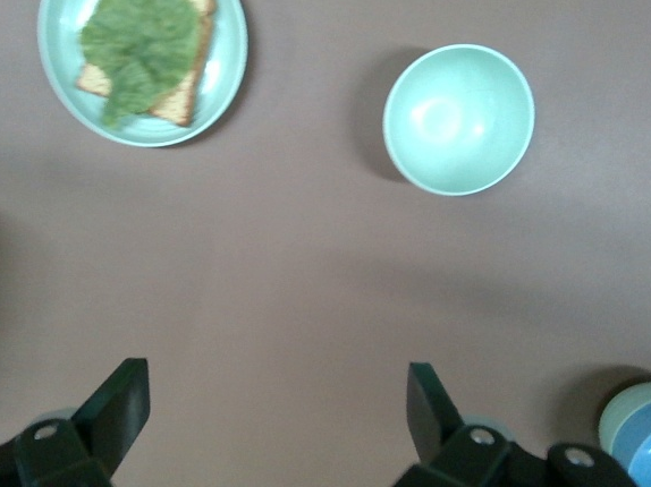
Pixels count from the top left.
(1) In three-dimensional space, how far apart are the paler mint bowl at (x=458, y=120) and the plate at (x=52, y=22)?
Solution: 407 mm
(2) What does the paler mint bowl at (x=458, y=120) measure across?
Solution: 138 mm
(3) What's the camera's distance to the paler mint bowl at (x=458, y=120)?
Solution: 440 mm
(4) What's the camera's distance to the plate at (x=52, y=22)?
Solution: 418 mm
